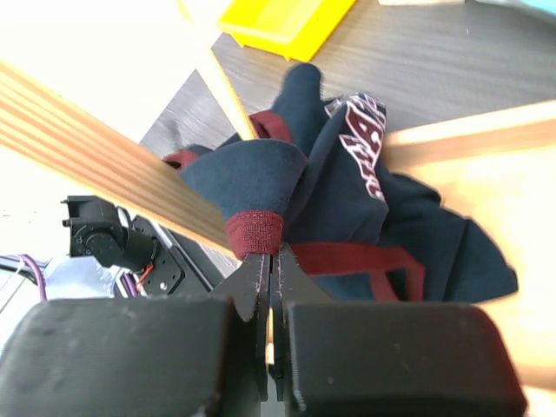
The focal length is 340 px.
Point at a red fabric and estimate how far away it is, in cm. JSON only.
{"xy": [254, 230], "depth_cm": 13.3}
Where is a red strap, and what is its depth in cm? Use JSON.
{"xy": [319, 258], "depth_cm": 20.6}
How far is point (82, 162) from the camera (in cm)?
22.6
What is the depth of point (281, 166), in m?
0.149
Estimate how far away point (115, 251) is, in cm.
48.8
